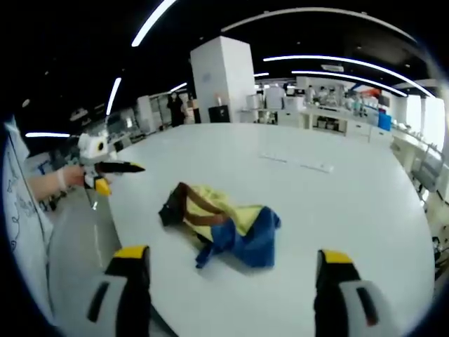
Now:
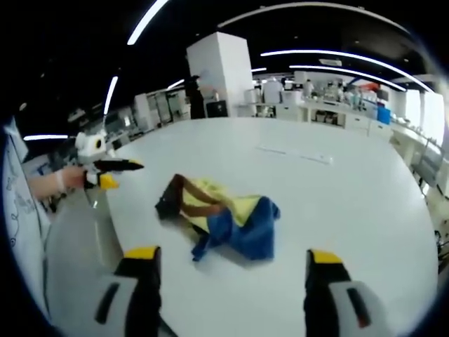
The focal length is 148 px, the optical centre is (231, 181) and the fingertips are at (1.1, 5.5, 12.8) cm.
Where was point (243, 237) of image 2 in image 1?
[246, 246]
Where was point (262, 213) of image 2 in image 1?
[264, 222]
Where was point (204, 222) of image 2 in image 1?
[208, 231]
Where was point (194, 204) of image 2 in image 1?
[198, 214]
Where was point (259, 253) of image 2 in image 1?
[260, 261]
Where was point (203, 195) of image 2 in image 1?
[207, 204]
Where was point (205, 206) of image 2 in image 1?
[209, 216]
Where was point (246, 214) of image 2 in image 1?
[248, 224]
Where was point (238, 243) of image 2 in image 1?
[240, 252]
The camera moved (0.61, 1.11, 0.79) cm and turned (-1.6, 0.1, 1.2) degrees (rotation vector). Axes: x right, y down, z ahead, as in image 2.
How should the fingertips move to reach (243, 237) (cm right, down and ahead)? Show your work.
In image 1: (246, 246)
Lens distortion: small
Without the rotation = (246, 246) rotated by (1.6, -0.1, -1.2) degrees = (247, 241)
Shift in x = 247 - 243 = 4 px, too small to triangulate
Estimated depth ≈ 21.2 cm
Right of the camera ≈ 1.9 cm
Down from the camera ≈ 8.5 cm
From the fingertips = (right, down, depth) - fingertips = (1.9, 8.5, 21.2) - (1.1, 5.5, 12.8) = (0.8, 3.0, 8.4) cm
If I closed now, would that point be between the fingertips? no
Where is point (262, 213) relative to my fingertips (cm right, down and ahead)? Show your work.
In image 1: (264, 222)
Lens distortion: small
Without the rotation = (264, 222) rotated by (1.6, -0.1, -1.2) degrees = (264, 217)
Shift in y = 217 - 213 = 4 px, too small to triangulate
Estimated depth ≈ 24.7 cm
Right of the camera ≈ 5.4 cm
Down from the camera ≈ 5.5 cm
From the fingertips = (right, down, depth) - fingertips = (5.4, 5.5, 24.7) - (1.1, 5.5, 12.8) = (4.3, 0.0, 11.9) cm
If I closed now, would that point be between the fingertips? no
